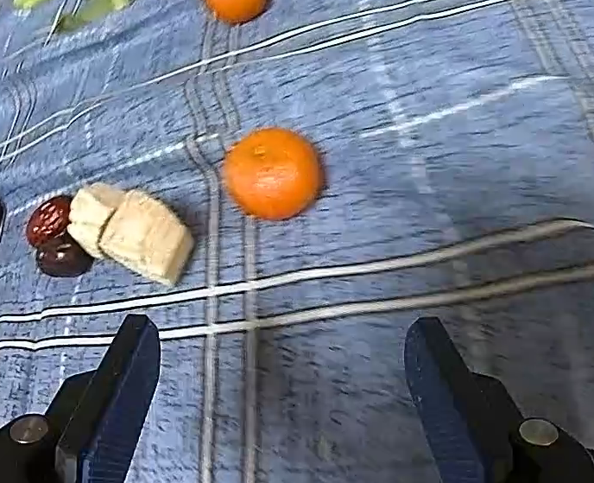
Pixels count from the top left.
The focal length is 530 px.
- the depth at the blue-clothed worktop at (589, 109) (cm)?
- 16.0 cm
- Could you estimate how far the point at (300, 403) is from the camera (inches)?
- 6.3 in
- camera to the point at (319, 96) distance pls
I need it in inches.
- 8.4 in
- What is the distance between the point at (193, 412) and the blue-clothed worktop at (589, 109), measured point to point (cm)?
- 17.0 cm
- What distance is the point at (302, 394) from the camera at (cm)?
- 16.1 cm
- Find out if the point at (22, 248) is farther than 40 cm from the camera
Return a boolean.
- false
